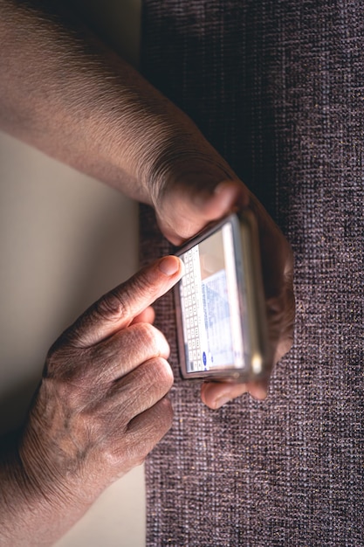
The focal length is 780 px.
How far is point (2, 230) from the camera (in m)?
0.896
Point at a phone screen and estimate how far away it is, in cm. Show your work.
Location: (211, 304)
Edge pixels: (211, 236), (211, 370)
Span in pixels = 370 - 236 = 134 px
Real span ≈ 12.0 cm
Depth = focal length × real span / span in pixels = 780 × 12.0 / 134 = 69.9 cm
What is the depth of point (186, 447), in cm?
85.6
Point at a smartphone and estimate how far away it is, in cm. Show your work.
Location: (222, 304)
Edge pixels: (222, 379), (223, 218)
Span in pixels = √((223 - 222)² + (379 - 218)²) = 161 px
Real span ≈ 13.6 cm
Depth = focal length × real span / span in pixels = 780 × 13.6 / 161 = 65.9 cm
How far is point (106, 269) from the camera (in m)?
0.885
